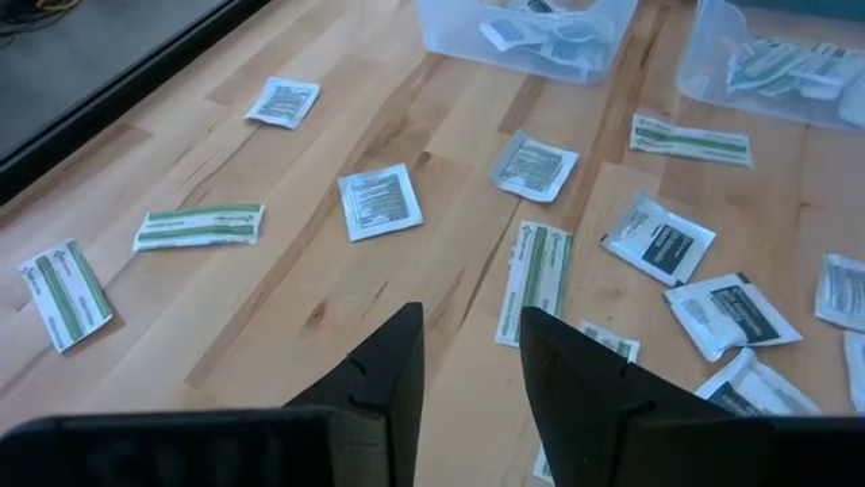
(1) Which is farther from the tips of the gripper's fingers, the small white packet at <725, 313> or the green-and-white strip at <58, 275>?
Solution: The green-and-white strip.
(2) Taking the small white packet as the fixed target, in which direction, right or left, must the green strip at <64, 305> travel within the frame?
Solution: Right.
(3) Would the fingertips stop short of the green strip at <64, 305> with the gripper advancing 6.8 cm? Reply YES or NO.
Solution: YES.
